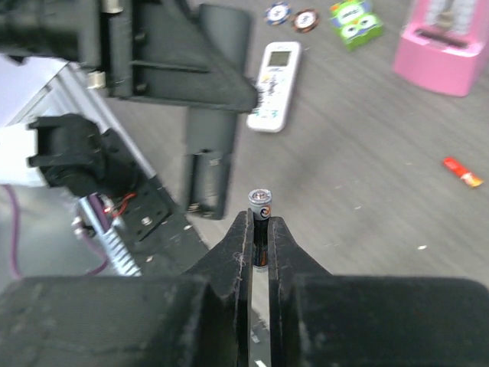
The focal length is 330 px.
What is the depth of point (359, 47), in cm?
44.4
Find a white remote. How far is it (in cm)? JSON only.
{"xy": [278, 69], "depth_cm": 45.1}
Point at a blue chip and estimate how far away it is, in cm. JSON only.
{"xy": [272, 19], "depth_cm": 50.2}
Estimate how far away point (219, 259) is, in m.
0.091
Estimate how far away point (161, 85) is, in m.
0.216
